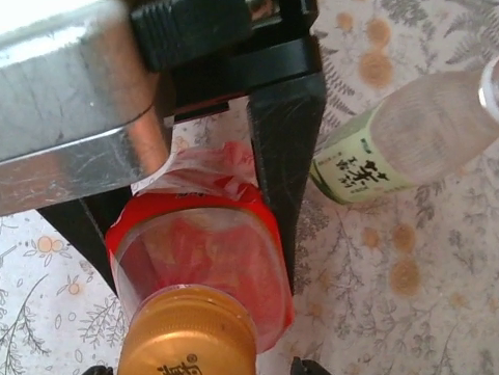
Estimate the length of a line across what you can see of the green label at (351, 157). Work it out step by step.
True size ≈ 6.0 cm
Opposite edges: (339, 129), (370, 199)
Apparent size = √((370 - 339)² + (199 - 129)²) = 77 px
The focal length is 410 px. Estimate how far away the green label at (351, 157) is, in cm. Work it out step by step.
Depth = focal length · true size / apparent size = 410 · 6.0 / 77 = 31.9 cm
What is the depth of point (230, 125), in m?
0.369
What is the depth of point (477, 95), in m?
0.210
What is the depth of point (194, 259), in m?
0.115
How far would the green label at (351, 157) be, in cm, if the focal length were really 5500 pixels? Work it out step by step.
Depth = focal length · true size / apparent size = 5500 · 6.0 / 77 = 428.6 cm
